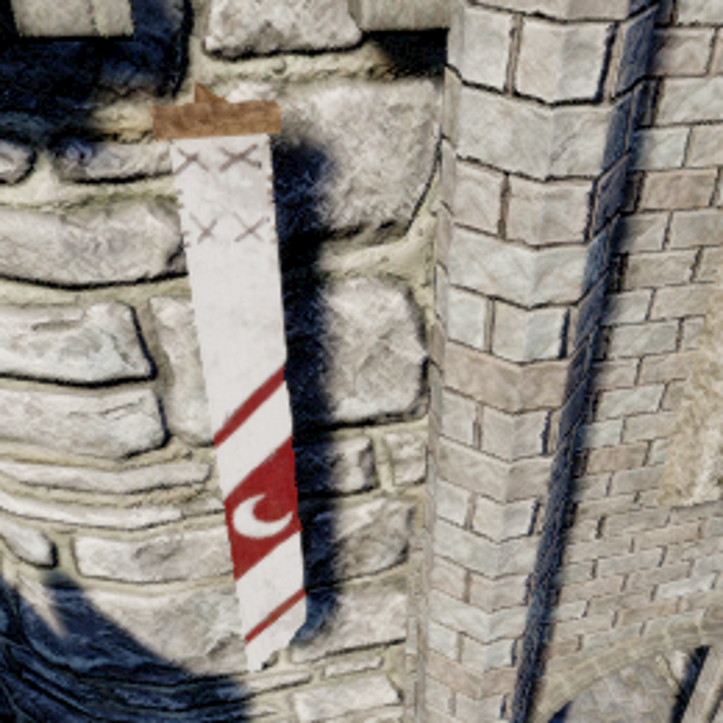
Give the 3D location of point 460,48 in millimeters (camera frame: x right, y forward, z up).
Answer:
(335, 2931, 992)

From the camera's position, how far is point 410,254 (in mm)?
3665

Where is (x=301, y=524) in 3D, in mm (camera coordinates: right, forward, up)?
(-274, 4406, -819)

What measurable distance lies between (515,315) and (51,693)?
3.85 meters

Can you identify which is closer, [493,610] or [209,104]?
[209,104]

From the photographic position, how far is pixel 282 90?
3.20 metres

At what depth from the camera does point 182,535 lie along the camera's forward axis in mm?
4283

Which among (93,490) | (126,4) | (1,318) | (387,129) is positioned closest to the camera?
(126,4)

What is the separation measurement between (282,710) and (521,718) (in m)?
1.43

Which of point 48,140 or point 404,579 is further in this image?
point 404,579

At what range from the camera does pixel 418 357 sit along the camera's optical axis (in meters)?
3.97

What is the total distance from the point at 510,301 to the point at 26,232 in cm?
174

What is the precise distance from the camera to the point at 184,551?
4350mm

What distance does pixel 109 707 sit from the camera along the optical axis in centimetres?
513

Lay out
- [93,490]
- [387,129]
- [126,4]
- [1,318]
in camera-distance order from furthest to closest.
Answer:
[93,490], [1,318], [387,129], [126,4]

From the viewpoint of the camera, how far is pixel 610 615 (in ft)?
17.6

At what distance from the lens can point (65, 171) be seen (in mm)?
3226

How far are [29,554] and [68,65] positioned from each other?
244cm

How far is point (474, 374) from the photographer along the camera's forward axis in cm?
348

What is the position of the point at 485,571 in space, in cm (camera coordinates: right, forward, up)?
(59, 403, -99)

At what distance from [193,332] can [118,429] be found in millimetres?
566

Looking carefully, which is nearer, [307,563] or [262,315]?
[262,315]

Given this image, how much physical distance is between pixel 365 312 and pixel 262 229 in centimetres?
74
